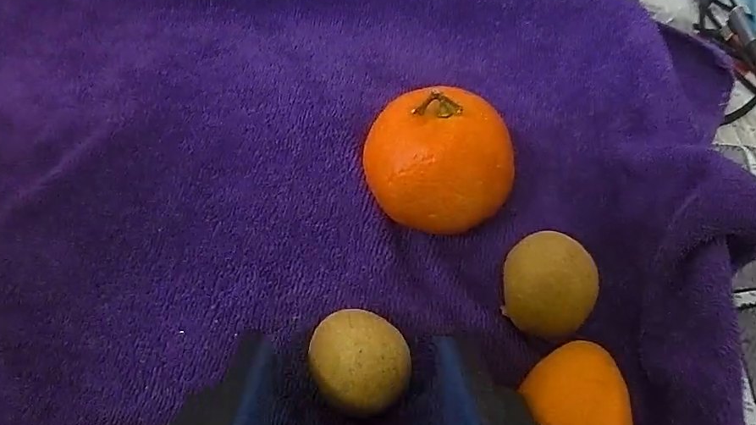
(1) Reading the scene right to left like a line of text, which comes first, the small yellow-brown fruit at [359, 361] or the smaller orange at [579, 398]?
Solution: the smaller orange
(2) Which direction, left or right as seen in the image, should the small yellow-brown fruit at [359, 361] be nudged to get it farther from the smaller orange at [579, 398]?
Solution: left
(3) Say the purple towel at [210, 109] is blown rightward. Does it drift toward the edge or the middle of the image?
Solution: the middle
